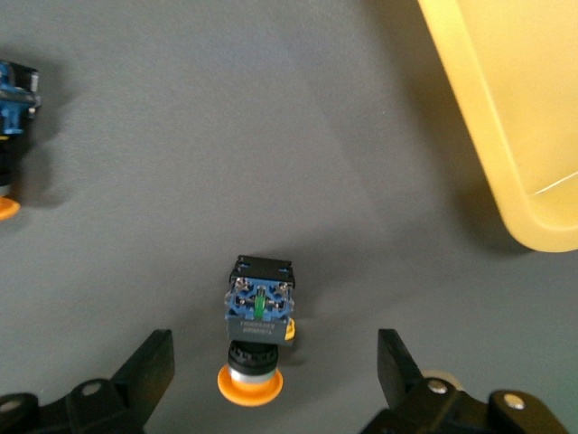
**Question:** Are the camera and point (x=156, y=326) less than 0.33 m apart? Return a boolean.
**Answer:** True

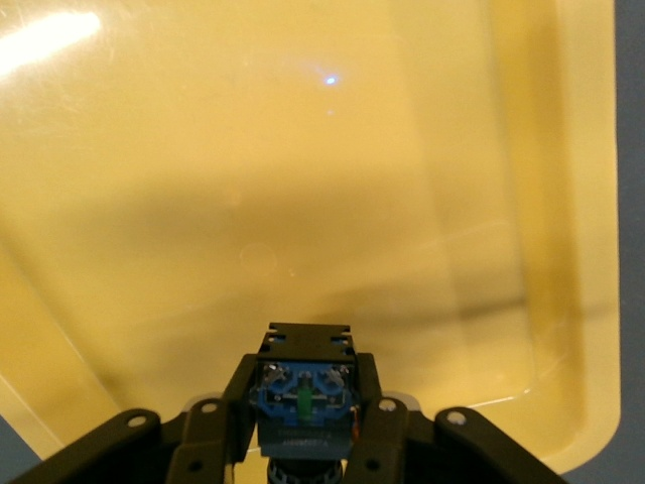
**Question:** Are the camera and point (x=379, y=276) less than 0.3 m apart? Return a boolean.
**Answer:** True

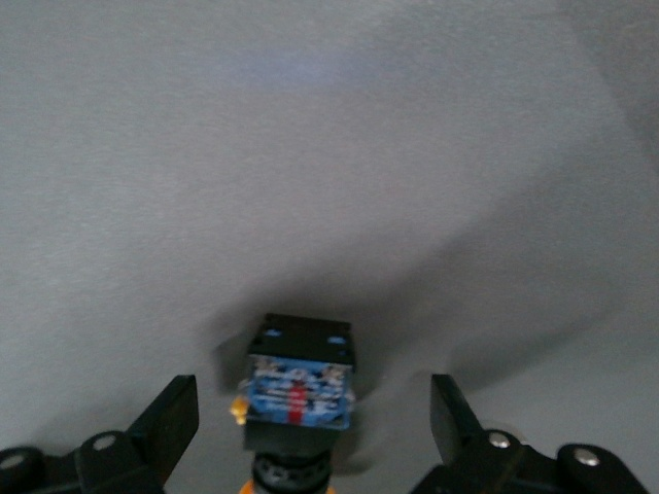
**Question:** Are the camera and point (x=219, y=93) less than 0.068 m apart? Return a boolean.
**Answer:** False

